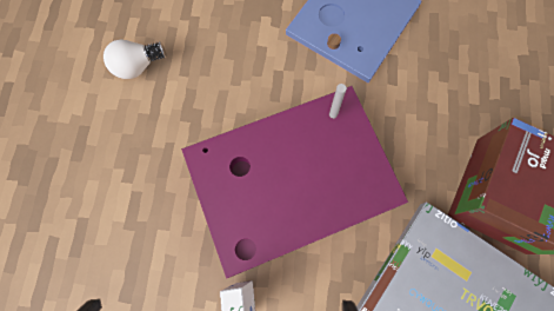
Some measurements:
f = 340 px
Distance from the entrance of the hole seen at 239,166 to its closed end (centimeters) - 1.6 cm
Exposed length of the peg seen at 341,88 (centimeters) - 5.1 cm
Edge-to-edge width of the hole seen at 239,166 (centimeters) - 1.8 cm
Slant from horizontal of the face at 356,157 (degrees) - 0 degrees
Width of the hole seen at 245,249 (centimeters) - 1.8 cm
